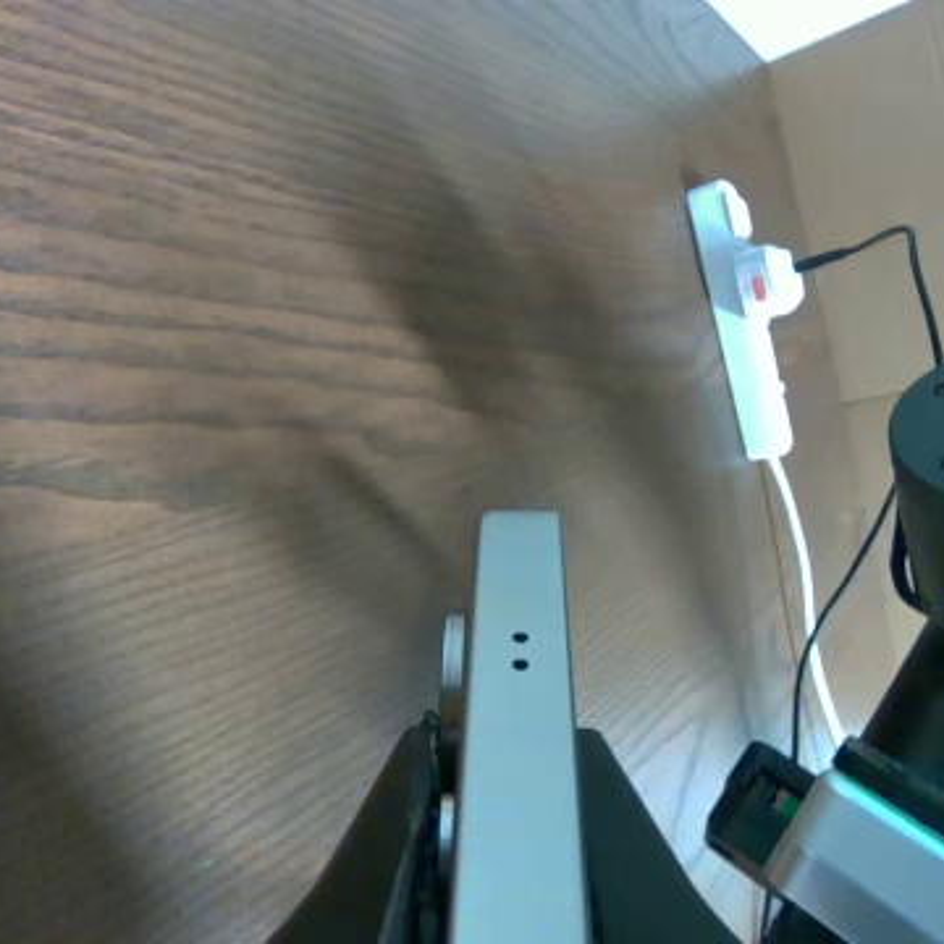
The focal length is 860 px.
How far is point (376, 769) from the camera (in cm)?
25.8
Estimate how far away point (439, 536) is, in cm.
30.5
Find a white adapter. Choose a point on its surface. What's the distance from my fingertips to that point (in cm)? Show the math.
Where the fingertips would meet: at (522, 774), depth ≈ 9.5 cm
White adapter: at (753, 287), depth ≈ 60.9 cm
Ahead = object depth − fingertip depth = 60.9 − 9.5 = 51.4 cm
Right of the fingertips ≈ 16.0 cm
Down from the fingertips ≈ -16.7 cm
Total distance = √(ahead² + right² + down²) = √(51.4² + 16.0² + (-16.7)²) = 56.4 cm
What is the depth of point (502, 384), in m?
0.362
